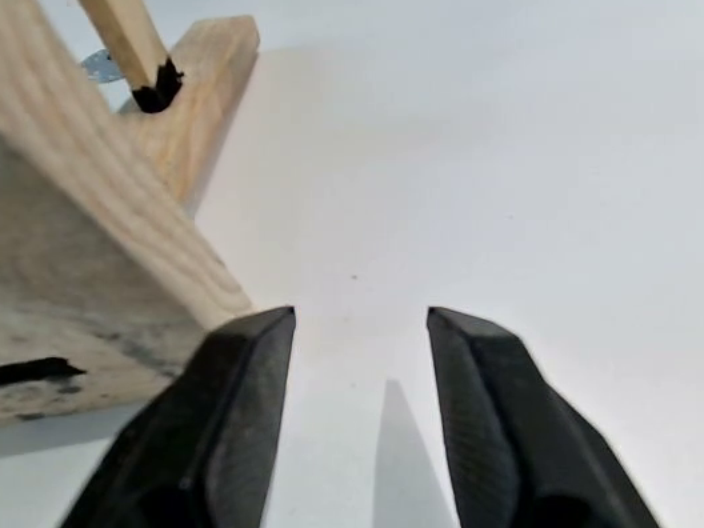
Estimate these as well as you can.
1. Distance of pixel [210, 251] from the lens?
10.8 centimeters
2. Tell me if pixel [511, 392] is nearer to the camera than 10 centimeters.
yes
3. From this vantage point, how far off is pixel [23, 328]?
8.2 centimeters
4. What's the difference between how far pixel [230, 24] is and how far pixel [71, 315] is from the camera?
17.0 centimeters
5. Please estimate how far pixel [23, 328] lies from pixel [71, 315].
1.1 centimeters
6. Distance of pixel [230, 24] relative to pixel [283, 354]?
23.4 centimeters
